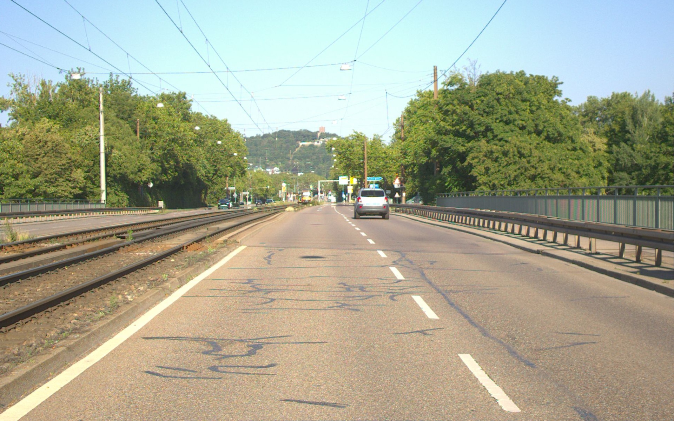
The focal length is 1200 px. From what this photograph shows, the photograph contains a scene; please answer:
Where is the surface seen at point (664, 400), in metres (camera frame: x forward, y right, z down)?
(8.73, 2.40, 1.40)

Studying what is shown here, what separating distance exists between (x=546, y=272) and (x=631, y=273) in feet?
6.46

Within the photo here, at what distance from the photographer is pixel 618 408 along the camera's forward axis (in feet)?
28.2

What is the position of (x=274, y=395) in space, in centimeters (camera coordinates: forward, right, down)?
(900, -45, 141)

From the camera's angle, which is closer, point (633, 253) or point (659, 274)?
point (659, 274)

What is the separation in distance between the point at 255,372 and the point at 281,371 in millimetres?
226

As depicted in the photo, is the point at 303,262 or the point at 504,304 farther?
the point at 303,262

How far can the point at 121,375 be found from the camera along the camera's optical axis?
9.92 metres

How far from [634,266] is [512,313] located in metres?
7.19

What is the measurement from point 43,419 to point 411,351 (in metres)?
4.47

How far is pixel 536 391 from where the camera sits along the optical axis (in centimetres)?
926

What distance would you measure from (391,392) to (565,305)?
7.10m

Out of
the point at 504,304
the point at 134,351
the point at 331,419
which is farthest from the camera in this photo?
the point at 504,304

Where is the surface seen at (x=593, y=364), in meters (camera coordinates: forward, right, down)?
(10.70, 2.30, 1.40)

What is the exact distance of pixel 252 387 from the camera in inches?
370

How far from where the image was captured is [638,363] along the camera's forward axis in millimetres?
10660

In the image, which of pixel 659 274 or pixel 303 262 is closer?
pixel 659 274

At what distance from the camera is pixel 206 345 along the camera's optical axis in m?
11.9

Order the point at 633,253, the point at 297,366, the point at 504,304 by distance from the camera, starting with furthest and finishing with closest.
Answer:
the point at 633,253 → the point at 504,304 → the point at 297,366

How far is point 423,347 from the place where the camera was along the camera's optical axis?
1181 centimetres

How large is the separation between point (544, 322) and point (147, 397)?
6374 millimetres

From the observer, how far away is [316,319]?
14.1 metres

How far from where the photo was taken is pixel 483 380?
388 inches
